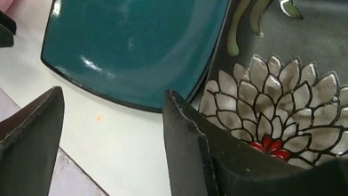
end effector to the black floral plate at pixel column 304, row 78 axial: 6 centimetres
the black floral plate at pixel column 304, row 78 horizontal offset from tool tip: 13 centimetres to the right
